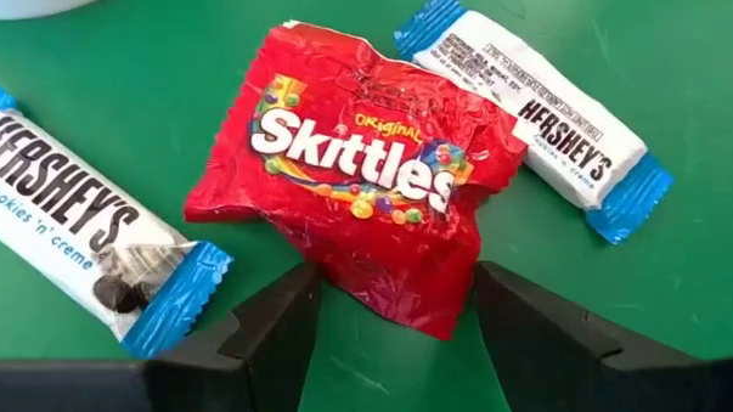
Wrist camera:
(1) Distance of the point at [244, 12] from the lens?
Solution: about 0.132 m
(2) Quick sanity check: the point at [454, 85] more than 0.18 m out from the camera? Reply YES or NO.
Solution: NO
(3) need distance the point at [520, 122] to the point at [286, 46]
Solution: about 0.070 m
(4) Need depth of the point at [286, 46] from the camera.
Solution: about 0.105 m
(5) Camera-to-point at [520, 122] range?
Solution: about 0.116 m
